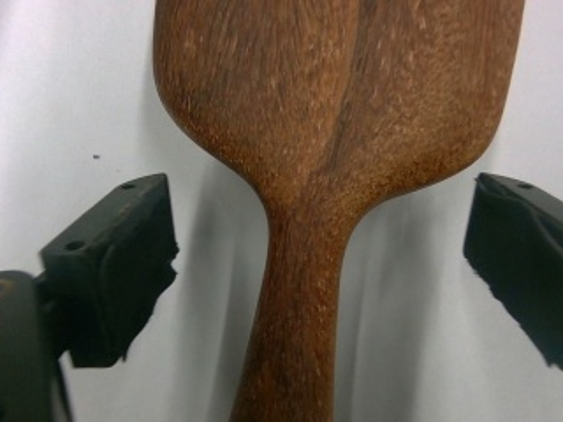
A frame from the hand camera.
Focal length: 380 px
Question: Give an estimate of the distance between pixel 245,403 and pixel 465,218. Give it in m. Just the number.
Answer: 0.083

Question: Give an estimate of the distance between pixel 493,201 and pixel 442,273. Give it in m. Just the number.
Answer: 0.039

Question: Give an estimate of the distance between pixel 4,257 and pixel 523,166. Give it in m. Just the number.
Answer: 0.159

